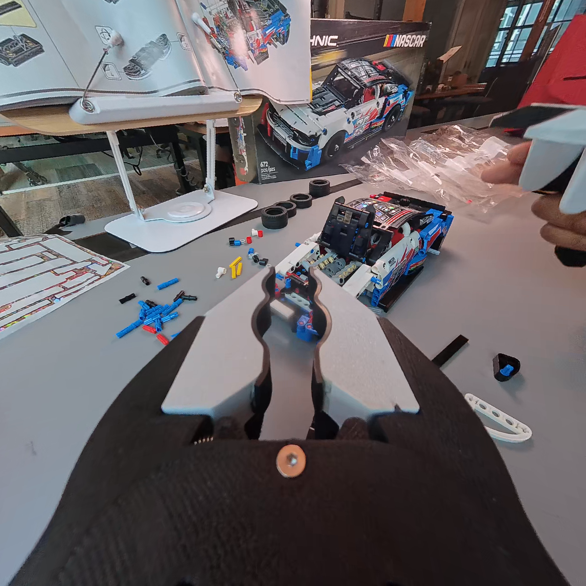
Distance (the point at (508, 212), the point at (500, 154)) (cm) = 16
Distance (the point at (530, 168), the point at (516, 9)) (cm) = 712
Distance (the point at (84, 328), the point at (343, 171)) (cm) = 60
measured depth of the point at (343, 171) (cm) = 61
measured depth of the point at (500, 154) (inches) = 20
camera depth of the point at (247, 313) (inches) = 4
